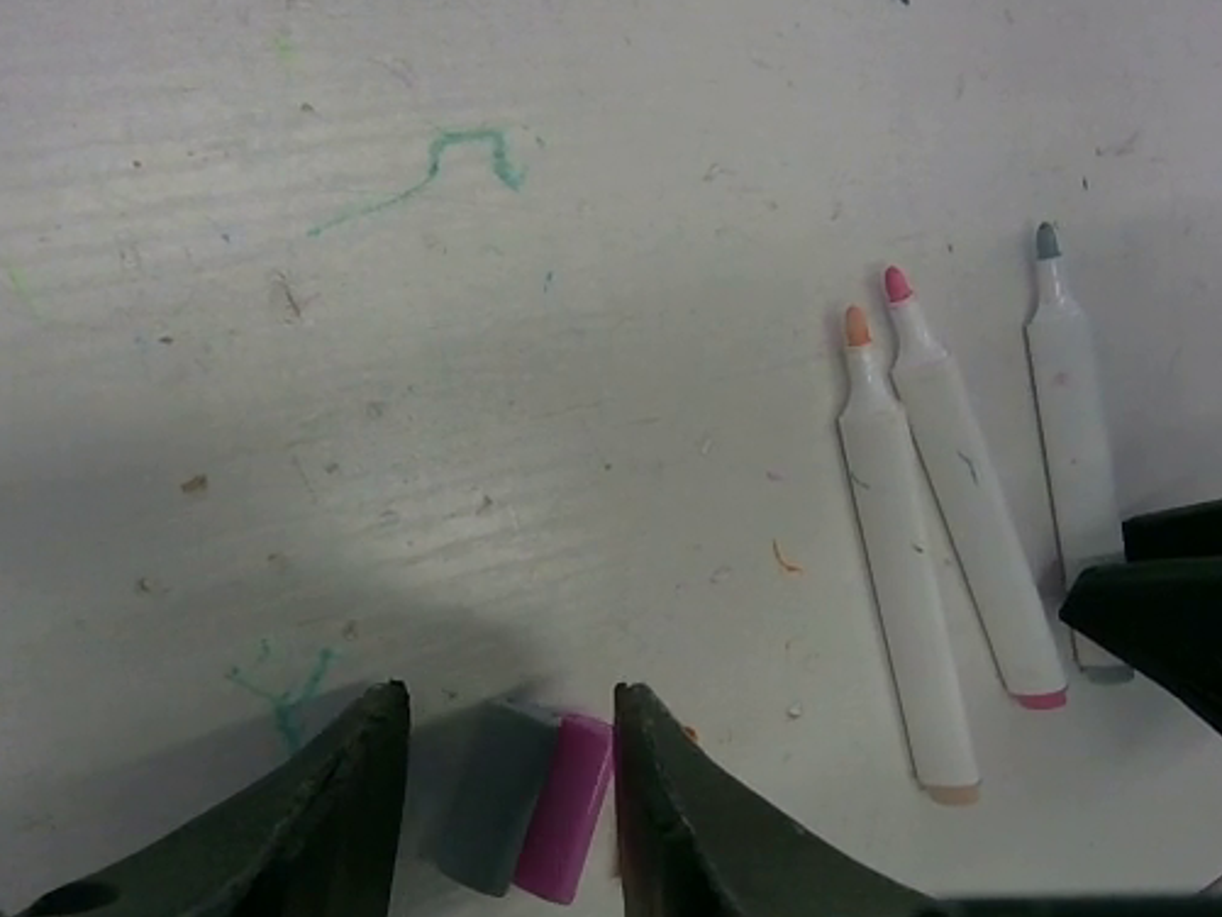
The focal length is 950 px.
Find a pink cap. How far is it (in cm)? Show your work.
Position in the image: (569, 803)
Edge pixels: (541, 899), (594, 718)
Span in pixels = √((594 - 541)² + (899 - 718)²) = 189 px
Actual span ≈ 3.1 cm
Distance = focal length × actual span / span in pixels = 950 × 3.1 / 189 = 15.6 cm
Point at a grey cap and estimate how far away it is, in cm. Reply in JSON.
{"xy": [484, 798], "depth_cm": 16.1}
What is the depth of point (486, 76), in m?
0.144
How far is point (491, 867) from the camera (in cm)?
16.2
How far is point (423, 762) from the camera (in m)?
0.156
